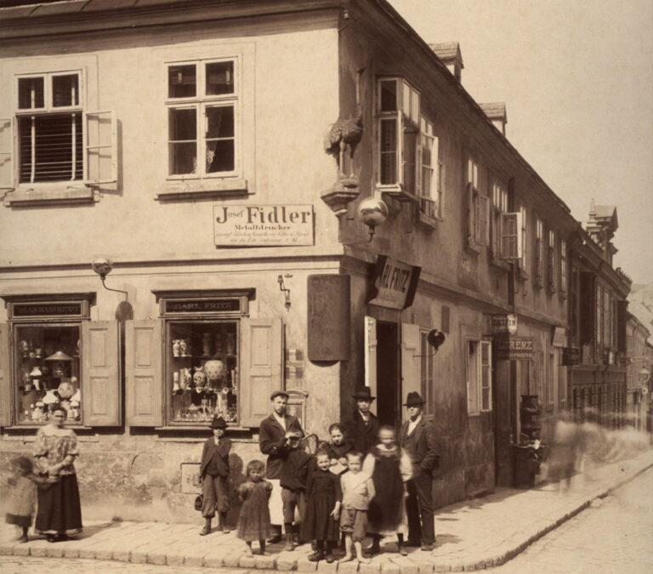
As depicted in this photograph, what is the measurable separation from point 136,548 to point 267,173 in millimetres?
5054

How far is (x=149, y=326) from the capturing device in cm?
1463

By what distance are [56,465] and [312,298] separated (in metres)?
3.73

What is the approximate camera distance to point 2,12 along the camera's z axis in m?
15.3

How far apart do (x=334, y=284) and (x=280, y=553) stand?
3501 mm

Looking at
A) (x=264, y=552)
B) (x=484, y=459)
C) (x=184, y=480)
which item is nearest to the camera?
(x=264, y=552)

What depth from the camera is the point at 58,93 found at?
1527 centimetres

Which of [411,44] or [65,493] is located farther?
[411,44]

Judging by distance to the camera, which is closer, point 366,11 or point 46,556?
point 46,556

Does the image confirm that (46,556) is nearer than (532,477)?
Yes

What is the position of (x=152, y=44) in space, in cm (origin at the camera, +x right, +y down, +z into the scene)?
(-235, -328, 1484)

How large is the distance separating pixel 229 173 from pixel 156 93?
155 cm

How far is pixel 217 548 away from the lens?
12.4 metres

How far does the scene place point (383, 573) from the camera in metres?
11.5

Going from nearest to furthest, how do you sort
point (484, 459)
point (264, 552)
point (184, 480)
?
point (264, 552) < point (184, 480) < point (484, 459)

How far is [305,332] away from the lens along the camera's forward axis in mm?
14062

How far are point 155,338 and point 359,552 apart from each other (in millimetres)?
4408

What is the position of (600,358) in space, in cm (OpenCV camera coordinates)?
(1020, 266, 4078)

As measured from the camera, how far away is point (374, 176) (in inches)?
610

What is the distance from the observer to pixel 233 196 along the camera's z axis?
1448 cm

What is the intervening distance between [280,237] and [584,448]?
72.1ft

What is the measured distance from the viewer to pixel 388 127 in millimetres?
15648

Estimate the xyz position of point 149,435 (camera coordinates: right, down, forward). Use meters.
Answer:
(-2.37, 1.99, 14.63)
